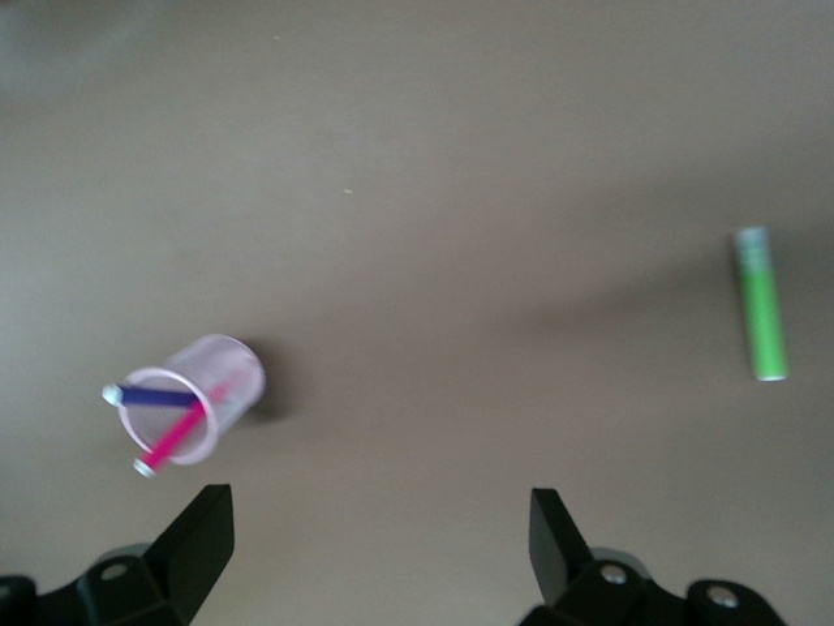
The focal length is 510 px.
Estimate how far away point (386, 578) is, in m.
0.568
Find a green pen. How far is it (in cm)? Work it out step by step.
Position in the image: (761, 322)
Opposite edges: (749, 227), (772, 382)
Size in pixels = √((772 − 749)² + (382 − 227)²) = 157 px
True size ≈ 13.3 cm
Distance from the camera = focal length × true size ÷ size in pixels = 510 × 13.3 ÷ 157 = 43.2 cm
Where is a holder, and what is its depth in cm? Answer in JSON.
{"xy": [216, 386], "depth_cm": 44.3}
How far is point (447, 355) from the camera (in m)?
0.475
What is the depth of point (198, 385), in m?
0.423
